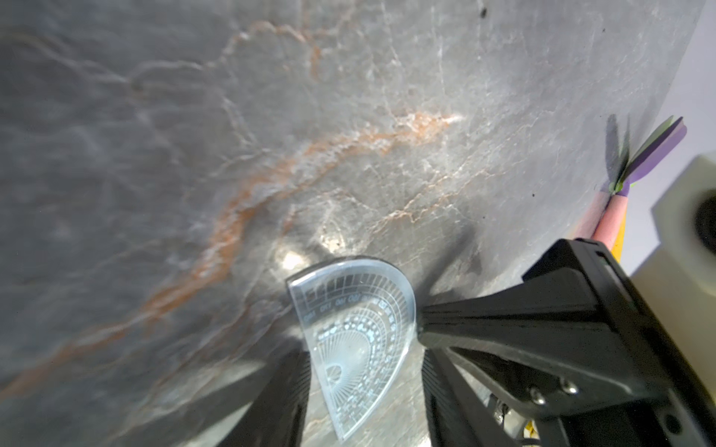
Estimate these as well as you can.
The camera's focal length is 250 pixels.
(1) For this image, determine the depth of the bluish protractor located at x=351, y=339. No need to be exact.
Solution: approx. 11 cm
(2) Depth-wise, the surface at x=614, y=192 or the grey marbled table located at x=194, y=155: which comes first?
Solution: the grey marbled table located at x=194, y=155
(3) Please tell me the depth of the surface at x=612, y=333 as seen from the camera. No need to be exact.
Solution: approx. 9 cm
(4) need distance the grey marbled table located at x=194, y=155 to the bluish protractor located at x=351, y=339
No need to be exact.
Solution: approx. 9 cm
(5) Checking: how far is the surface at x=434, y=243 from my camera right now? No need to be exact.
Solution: approx. 13 cm
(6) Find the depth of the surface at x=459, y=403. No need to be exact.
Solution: approx. 7 cm
